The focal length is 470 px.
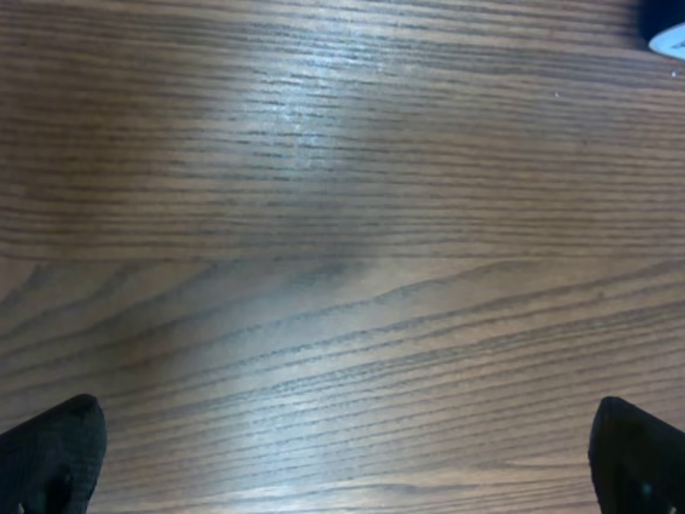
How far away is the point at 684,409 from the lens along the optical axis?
28.1cm

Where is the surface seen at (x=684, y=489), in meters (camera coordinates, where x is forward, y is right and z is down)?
(0.067, 0.050, 0.034)

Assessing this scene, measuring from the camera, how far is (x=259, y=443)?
0.222 meters

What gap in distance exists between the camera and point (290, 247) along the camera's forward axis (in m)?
0.195

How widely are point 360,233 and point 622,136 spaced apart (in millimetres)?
131

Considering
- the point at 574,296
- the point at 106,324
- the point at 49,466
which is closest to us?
the point at 49,466

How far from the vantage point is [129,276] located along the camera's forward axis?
18.4 centimetres

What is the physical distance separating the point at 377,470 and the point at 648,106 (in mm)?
221

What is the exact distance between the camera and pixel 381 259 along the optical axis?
0.675 ft

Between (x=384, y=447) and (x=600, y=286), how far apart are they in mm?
139

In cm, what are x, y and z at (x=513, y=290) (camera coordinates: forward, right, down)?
(22.6, 8.3, 1.6)

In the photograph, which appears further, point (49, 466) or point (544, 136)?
point (544, 136)

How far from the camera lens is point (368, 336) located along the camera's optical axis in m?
0.217

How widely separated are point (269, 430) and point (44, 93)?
16.7 cm

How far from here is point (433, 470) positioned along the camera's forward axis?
251mm

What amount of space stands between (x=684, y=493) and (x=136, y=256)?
0.178 m

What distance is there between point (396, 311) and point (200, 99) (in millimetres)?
123

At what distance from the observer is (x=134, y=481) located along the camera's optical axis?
0.703 feet

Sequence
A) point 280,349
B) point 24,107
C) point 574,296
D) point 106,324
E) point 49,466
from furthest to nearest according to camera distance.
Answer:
point 574,296 > point 280,349 > point 106,324 > point 24,107 > point 49,466

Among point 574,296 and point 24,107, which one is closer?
point 24,107

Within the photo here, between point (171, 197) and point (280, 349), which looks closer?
point (171, 197)

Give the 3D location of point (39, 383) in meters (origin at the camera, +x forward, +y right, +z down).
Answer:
(0.190, -0.126, 0.052)

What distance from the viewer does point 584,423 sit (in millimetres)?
266
